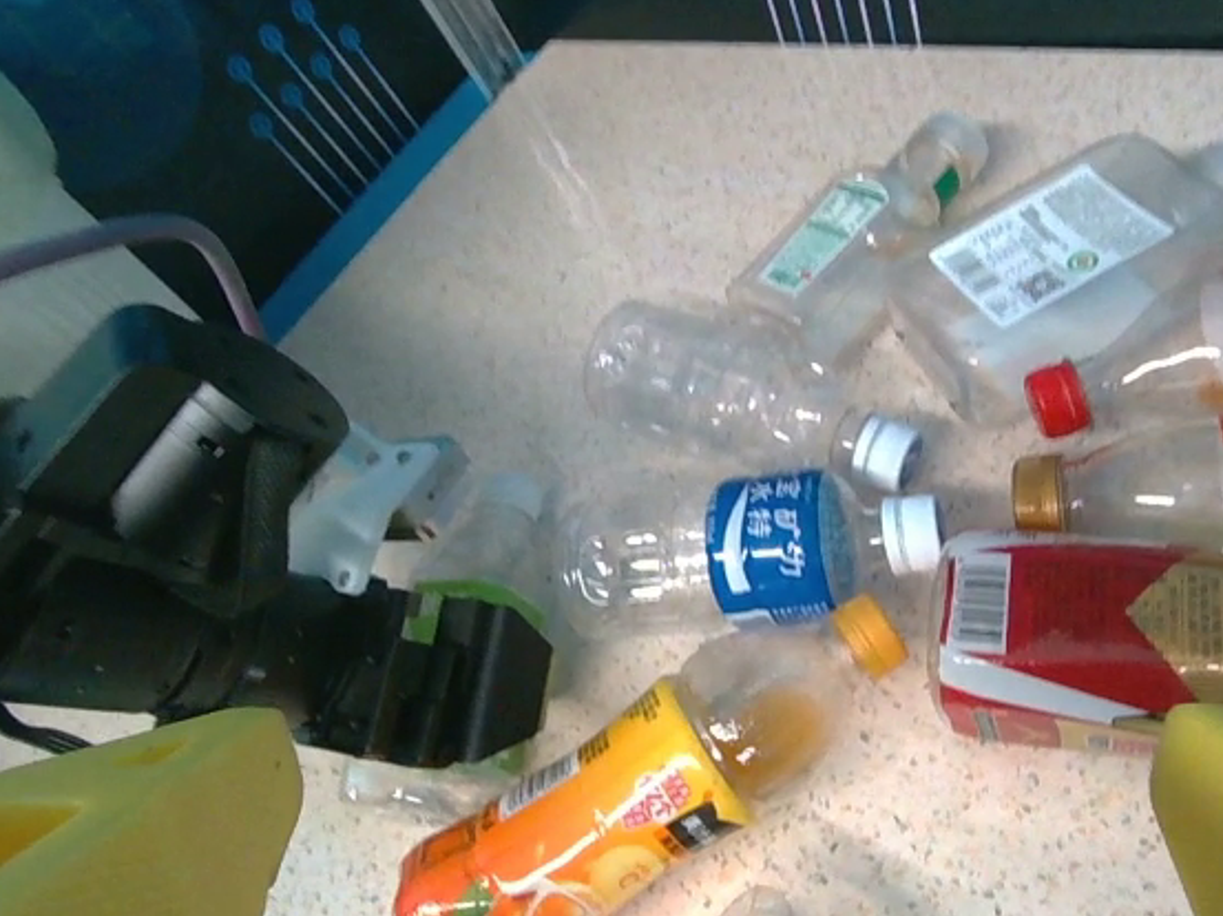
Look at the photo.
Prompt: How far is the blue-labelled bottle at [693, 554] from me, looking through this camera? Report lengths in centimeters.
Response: Its depth is about 34.7 centimeters.

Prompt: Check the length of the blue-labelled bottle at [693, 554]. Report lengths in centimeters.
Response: Roughly 15.8 centimeters.

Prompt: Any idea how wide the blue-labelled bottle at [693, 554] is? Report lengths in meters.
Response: 0.057 meters, roughly.

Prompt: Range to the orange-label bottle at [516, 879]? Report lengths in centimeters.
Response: Its depth is about 29.4 centimeters.

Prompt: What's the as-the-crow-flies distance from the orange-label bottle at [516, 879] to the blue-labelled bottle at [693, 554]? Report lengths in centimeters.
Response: About 13.1 centimeters.

